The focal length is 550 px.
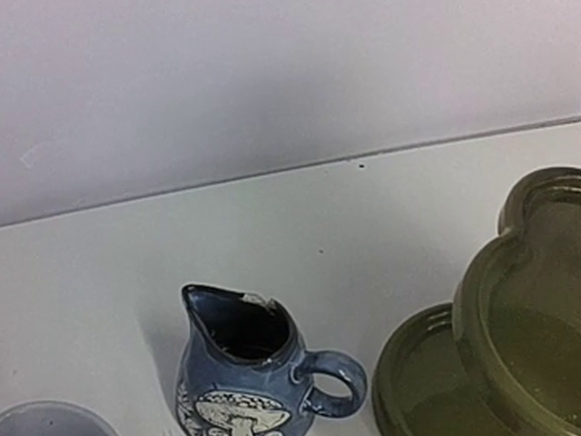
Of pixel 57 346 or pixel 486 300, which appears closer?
pixel 486 300

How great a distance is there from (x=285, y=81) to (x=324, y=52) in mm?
48

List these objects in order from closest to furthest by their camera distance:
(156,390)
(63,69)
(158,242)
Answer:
(156,390) → (63,69) → (158,242)

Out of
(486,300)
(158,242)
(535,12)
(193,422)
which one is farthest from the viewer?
(535,12)

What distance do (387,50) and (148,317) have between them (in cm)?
35.3

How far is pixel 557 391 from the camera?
219mm

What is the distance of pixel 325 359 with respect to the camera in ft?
0.983

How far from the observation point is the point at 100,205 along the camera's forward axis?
20.82 inches

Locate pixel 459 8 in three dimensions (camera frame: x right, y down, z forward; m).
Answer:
(0.183, -0.225, 0.545)

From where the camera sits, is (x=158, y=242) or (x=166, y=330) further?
(x=158, y=242)

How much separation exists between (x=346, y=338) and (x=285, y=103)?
0.247 meters

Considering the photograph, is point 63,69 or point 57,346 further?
point 63,69

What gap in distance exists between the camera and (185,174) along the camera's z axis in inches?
21.62

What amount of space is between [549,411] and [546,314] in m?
0.067

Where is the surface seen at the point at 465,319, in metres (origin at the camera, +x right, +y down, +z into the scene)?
(0.081, 0.046, 0.242)

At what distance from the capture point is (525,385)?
216 mm

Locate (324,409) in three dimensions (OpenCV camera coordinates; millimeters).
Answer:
(21, 118, 325)

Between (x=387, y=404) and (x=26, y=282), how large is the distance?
30.8cm

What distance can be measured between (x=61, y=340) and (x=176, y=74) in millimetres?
250

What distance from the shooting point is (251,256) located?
0.475 meters

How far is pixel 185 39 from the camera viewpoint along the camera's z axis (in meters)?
0.456

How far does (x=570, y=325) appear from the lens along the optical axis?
10.00 inches

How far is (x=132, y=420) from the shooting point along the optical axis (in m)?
0.344
